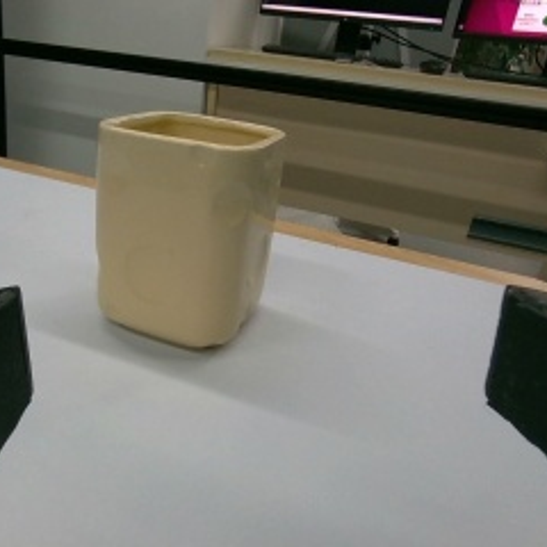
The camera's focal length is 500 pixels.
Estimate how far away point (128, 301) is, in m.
0.258
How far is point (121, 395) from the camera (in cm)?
22.5
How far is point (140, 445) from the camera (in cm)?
19.9
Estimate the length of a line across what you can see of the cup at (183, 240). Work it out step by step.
Physical span ≈ 13.2 cm
Edge pixels: (177, 342), (192, 114)
Span in pixels = √((192 - 177)² + (342 - 114)²) = 228 px
